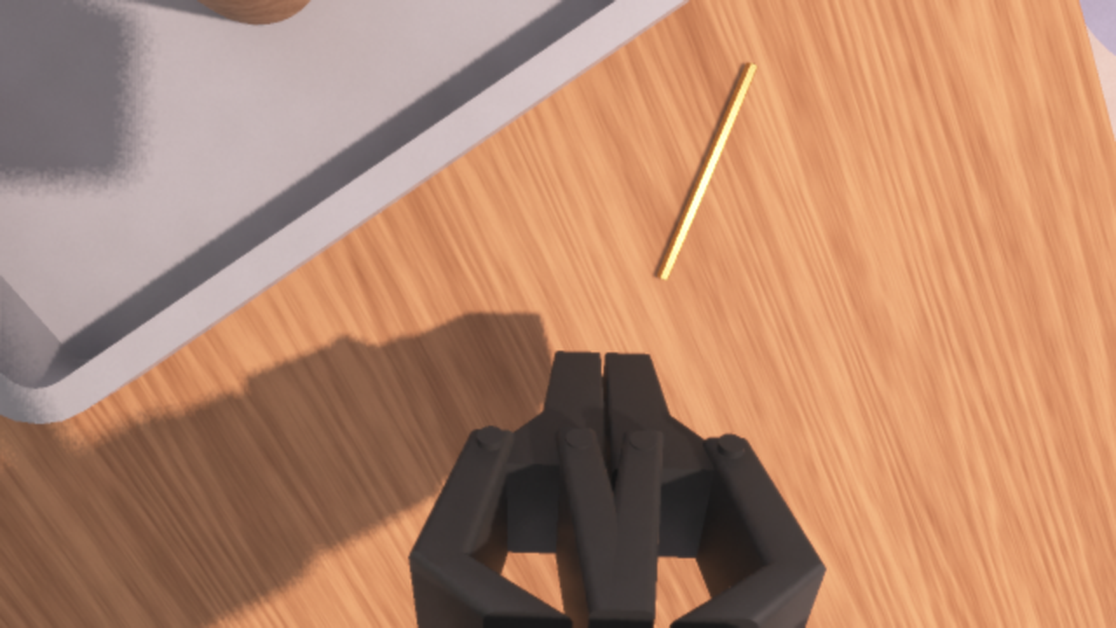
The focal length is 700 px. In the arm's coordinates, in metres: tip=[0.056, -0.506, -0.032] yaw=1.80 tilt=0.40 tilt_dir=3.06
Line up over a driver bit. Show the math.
Driver bit: pixel (707, 170)
Going straight down, the gripper lands at: (578, 359)
Offset right in the picture ≈ 0.030 m
Offset up in the picture ≈ 0.048 m
Picture right, in the arm's axes = (cos(yaw), sin(yaw)) = (cos(1.80), sin(1.80)) = (-0.227, 0.974)
Picture up, in the arm's axes = (-sin(yaw), cos(yaw)) = (-0.974, -0.227)
Move = offset right * picture right + offset up * picture up = 0.030 * (-0.227, 0.974) + 0.048 * (-0.974, -0.227) = (-0.054, 0.018) m
New position = tip + move = (0.056, -0.506) + (-0.054, 0.018) = (0.002, -0.488) m
Distance to move = sqrt((-0.054)^2 + 0.018^2) = 0.057 m
Lined up before moving (within 0.02 m)? 0.057 >= 0.02, so no
